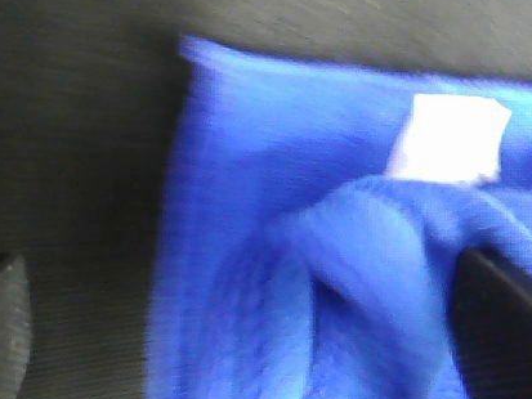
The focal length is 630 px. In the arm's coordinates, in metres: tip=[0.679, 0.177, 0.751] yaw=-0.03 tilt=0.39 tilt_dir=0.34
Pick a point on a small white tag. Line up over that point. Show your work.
Small white tag: at (448, 139)
Going straight down, the gripper lands at: (206, 255)
Offset right in the image ≈ 0.060 m
Offset up in the image ≈ 0.022 m
Image right, in the arm's axes = (cos(yaw), sin(yaw)) = (cos(-0.03), sin(-0.03)) = (1.000, -0.030)
Image up, in the arm's axes = (-sin(yaw), cos(yaw)) = (0.030, 1.000)
Move = offset right × image right + offset up × image up = 0.060 × (1.000, -0.030) + 0.022 × (0.030, 1.000) = (0.061, 0.020) m
Target = tip + move = (0.679, 0.177) + (0.061, 0.020) = (0.740, 0.197) m
Length of the move = √(0.061² + 0.020²) = 0.064 m
Lined up before moving (within 0.02 m)? 0.064 ≥ 0.02, so no
